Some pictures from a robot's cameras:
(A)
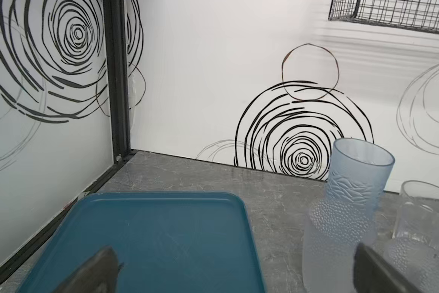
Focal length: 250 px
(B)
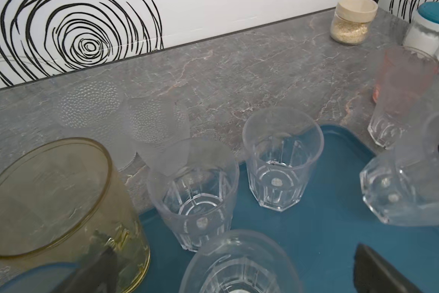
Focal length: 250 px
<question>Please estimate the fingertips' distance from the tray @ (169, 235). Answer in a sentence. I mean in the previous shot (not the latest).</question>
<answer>The straight-line distance between the gripper tips and the tray @ (169, 235) is 32.2 centimeters.</answer>
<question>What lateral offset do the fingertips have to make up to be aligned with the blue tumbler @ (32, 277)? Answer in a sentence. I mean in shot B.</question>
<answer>The off-center distance of the blue tumbler @ (32, 277) from the gripper centerline is 10.6 centimeters left.</answer>
